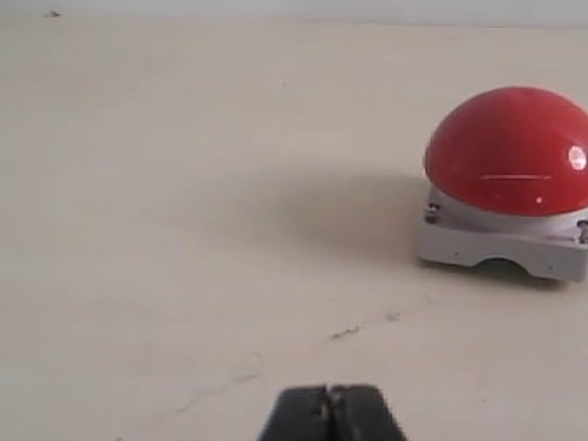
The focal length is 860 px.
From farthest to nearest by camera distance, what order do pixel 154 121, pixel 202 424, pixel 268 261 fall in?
pixel 154 121
pixel 268 261
pixel 202 424

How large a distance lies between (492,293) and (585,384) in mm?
65

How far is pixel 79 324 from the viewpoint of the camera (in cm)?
38.5

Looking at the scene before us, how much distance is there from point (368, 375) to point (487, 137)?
11.0 centimetres

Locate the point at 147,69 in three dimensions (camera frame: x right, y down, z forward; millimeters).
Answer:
(-101, -105, 601)

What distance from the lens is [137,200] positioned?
46.6 centimetres

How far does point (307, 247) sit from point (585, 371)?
14.5 centimetres

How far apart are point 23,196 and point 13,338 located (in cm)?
11.4

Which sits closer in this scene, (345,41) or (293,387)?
(293,387)

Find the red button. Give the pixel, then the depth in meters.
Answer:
(518, 153), 0.346 meters

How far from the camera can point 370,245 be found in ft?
1.415

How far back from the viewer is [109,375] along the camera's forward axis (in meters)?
0.359

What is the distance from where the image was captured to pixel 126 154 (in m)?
0.506

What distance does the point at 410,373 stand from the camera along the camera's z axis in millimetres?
358

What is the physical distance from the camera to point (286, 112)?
0.550 meters

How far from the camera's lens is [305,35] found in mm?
649

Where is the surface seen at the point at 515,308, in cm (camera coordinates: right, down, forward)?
(10.1, 4.0, 39.2)

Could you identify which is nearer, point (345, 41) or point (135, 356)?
point (135, 356)
